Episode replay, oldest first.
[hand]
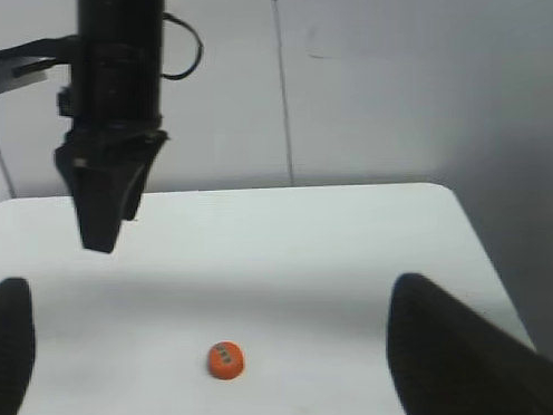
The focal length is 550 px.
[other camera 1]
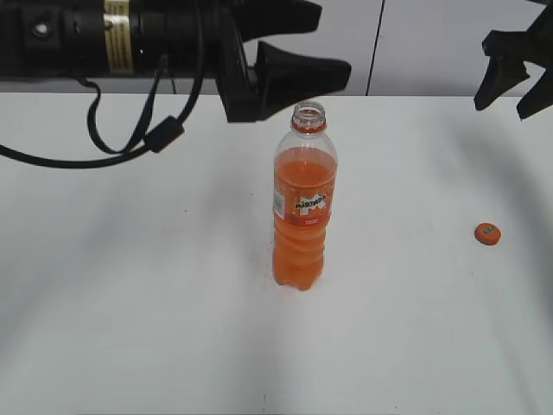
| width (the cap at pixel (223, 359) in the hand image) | 31 mm |
